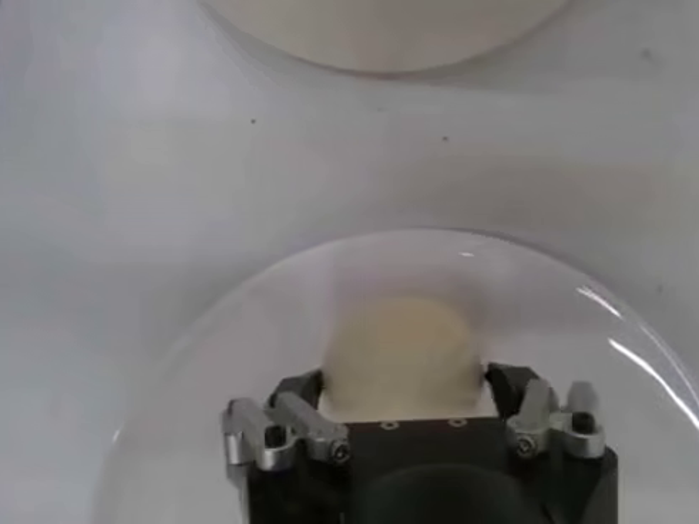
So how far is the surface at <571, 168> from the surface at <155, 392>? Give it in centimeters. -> 25.6 cm
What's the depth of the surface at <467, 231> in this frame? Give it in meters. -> 0.258 m
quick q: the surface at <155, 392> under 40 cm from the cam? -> yep
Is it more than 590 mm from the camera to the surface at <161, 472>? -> nope
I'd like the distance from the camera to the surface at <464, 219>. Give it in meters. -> 0.259 m
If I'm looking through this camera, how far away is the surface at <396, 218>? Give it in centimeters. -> 26.0 cm
